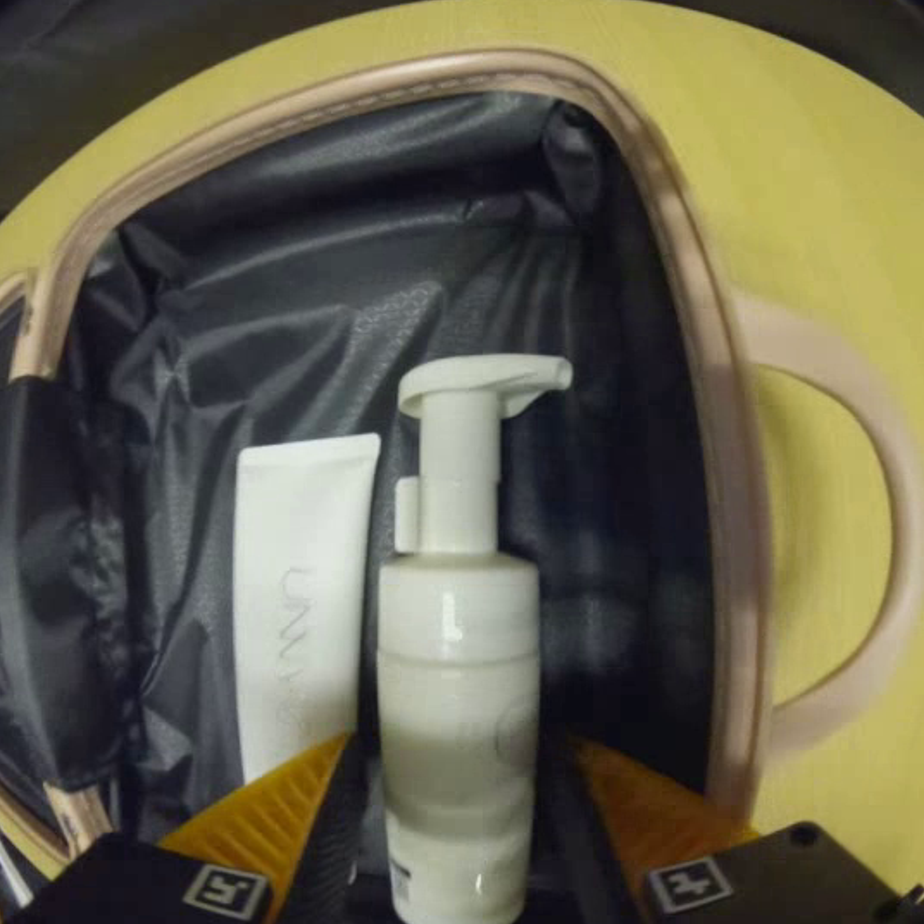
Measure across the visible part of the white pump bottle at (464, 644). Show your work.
True size ≈ 3.5 cm
Edge pixels: (376, 637), (539, 651)
Size in pixels = √((539 - 376)² + (651 - 637)²) = 164 px
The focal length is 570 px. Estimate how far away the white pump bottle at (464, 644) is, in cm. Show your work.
Distance from the camera = focal length · true size / size in pixels = 570 · 3.5 / 164 = 12.2 cm
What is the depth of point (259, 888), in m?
0.068
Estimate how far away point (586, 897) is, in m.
0.077
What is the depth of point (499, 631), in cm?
11.5
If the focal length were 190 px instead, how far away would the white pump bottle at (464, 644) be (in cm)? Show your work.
Distance from the camera = focal length · true size / size in pixels = 190 · 3.5 / 164 = 4.1 cm
